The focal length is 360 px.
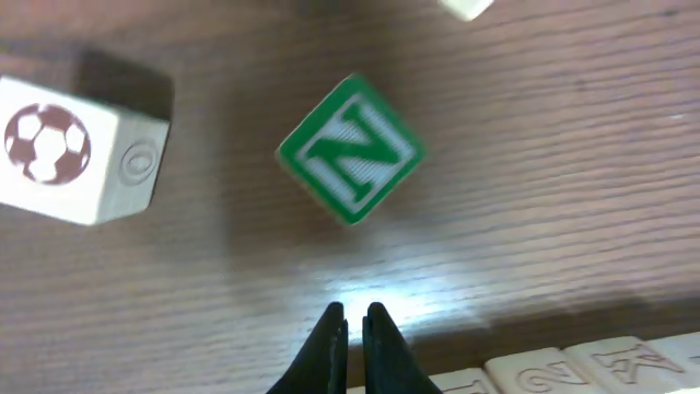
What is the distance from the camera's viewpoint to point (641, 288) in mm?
132

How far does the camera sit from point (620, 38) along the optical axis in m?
0.121

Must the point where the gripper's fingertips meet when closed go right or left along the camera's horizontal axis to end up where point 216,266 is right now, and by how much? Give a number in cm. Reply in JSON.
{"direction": "left", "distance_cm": 4.7}

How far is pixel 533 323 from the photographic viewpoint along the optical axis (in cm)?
13.2

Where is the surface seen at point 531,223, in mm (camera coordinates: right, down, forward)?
(65, 10, 128)

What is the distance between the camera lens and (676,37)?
0.122 metres

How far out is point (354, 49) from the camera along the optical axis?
0.118m

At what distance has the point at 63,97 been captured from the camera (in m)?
0.087

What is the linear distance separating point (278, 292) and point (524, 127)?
104 mm

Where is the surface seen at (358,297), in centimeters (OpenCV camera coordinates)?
(0.2, 3.6, 12.8)

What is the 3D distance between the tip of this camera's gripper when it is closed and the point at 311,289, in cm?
3.4

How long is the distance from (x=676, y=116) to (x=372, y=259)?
120 mm

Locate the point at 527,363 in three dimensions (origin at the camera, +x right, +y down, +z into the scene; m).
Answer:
(0.063, 0.060, 0.126)

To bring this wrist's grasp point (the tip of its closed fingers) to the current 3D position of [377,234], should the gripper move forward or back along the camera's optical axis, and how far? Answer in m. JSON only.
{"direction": "forward", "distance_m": 0.030}

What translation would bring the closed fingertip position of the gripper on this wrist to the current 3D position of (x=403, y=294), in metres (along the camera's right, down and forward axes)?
(0.019, 0.002, 0.033)

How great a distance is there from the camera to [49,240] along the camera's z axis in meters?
0.121

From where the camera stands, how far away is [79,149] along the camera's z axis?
88 millimetres

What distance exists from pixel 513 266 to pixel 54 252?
16.2cm

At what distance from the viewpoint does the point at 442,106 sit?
0.398 feet

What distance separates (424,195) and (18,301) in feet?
0.480

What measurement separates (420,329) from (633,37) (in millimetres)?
127

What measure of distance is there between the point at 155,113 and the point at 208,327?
3.01 inches
